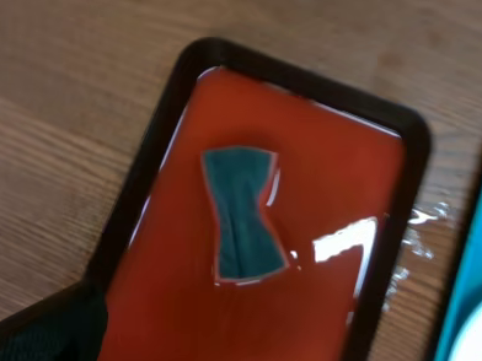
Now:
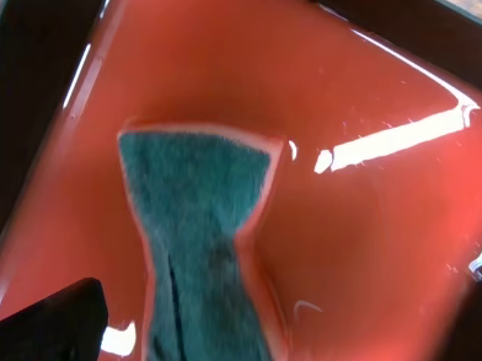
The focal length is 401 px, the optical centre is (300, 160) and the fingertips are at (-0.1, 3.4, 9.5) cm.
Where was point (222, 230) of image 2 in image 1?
[253, 191]
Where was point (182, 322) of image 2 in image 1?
[236, 234]
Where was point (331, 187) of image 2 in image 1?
[303, 174]
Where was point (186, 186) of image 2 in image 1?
[235, 171]
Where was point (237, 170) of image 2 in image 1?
[257, 162]
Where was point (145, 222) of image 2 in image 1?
[216, 191]
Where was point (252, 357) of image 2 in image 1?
[272, 256]
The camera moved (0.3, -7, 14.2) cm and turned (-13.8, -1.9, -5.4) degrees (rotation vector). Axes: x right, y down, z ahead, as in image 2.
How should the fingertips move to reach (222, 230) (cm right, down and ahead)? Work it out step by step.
In image 1: (253, 191)
Lens distortion: small
With the camera's turn undone = (253, 191) rotated by (13.8, 1.9, 5.4) degrees = (268, 90)
Disparity in y = 90 - 230 = -140 px
Pixels from centre = 90 - 160 = -70 px
Depth = (focal length × move down - pixels from centre × move ahead) / disparity = (401 × (-7) - (-70) × 14.2) / (-140) = (-2807 - (-994)) / (-140) = -1813 / (-140) = 12.9 cm
Right of the camera = (x - centre x) × depth / focal length = (222 - 300) × 12.9 / 401 = -2.5 cm
Down from the camera = (y - centre y) × depth / focal length = (230 - 160) × 12.9 / 401 = 2.3 cm
From the fingertips = (right, down, depth) - fingertips = (-2.5, 2.3, 12.9) - (-0.1, 3.4, 9.5) = (-2.4, -1.1, 3.4) cm
Is that point where the fingertips would close? no
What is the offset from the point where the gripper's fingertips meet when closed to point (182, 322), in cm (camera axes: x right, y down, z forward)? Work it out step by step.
In image 1: (236, 234)
Lens distortion: small
With the camera's turn undone = (236, 234) rotated by (13.8, 1.9, 5.4) degrees = (248, 131)
Disparity in y = 131 - 322 = -191 px
Pixels from centre = 131 - 160 = -29 px
Depth = (focal length × move down - pixels from centre × move ahead) / disparity = (401 × (-7) - (-29) × 14.2) / (-191) = (-2807 - (-411.8)) / (-191) = -2395.2 / (-191) = 12.5 cm
Right of the camera = (x - centre x) × depth / focal length = (182 - 300) × 12.5 / 401 = -3.7 cm
Down from the camera = (y - centre y) × depth / focal length = (322 - 160) × 12.5 / 401 = 5.0 cm
From the fingertips = (right, down, depth) - fingertips = (-3.7, 5.0, 12.5) - (-0.1, 3.4, 9.5) = (-3.6, 1.6, 3.0) cm
Is that point where the fingertips would close? no
